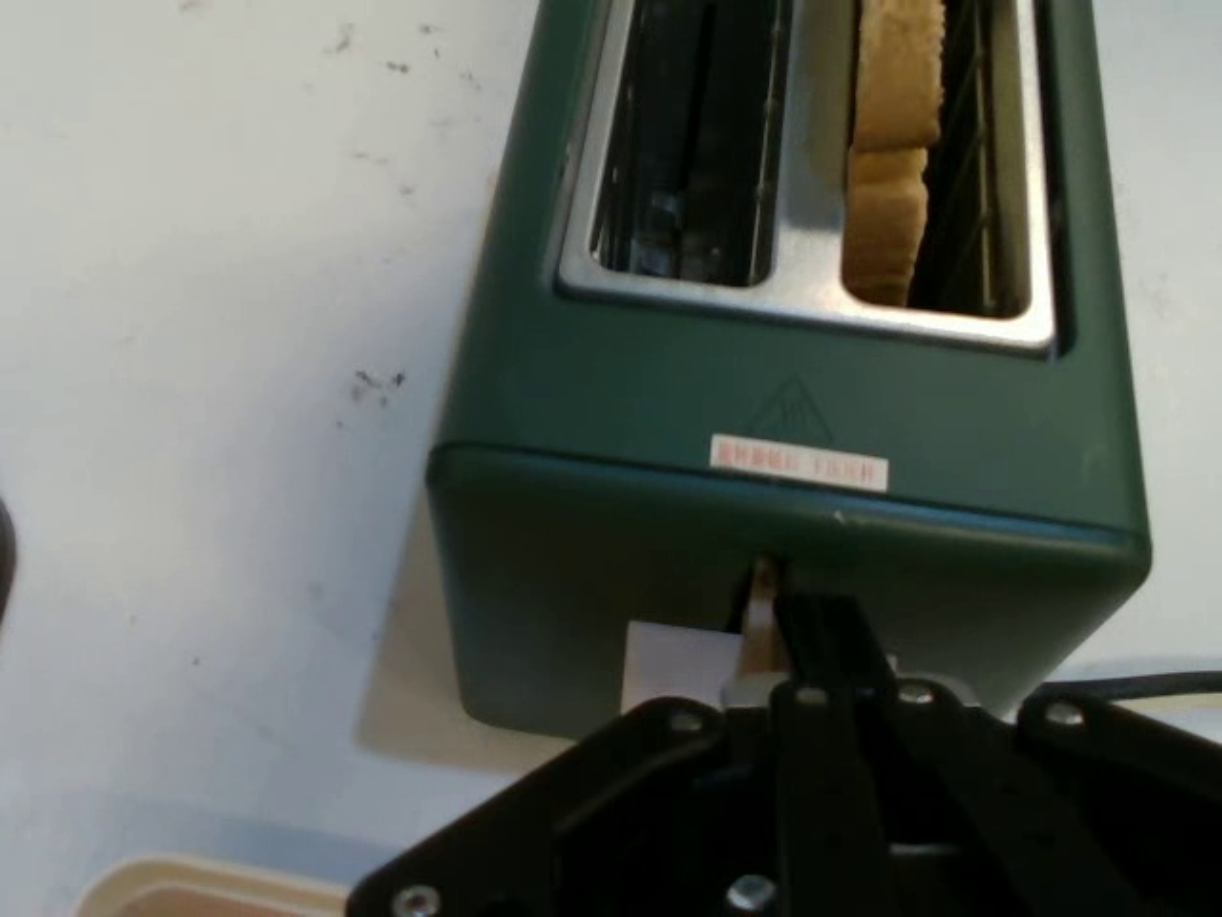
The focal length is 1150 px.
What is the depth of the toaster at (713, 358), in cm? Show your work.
True size ≈ 12.2 cm
Edge pixels: (454, 374), (1125, 334)
Size in pixels = √((1125 − 454)² + (374 − 334)²) = 672 px
Depth = focal length × true size ÷ size in pixels = 1150 × 12.2 ÷ 672 = 20.9 cm
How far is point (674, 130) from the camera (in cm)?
32.9
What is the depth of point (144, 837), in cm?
31.2
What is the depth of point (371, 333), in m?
0.397
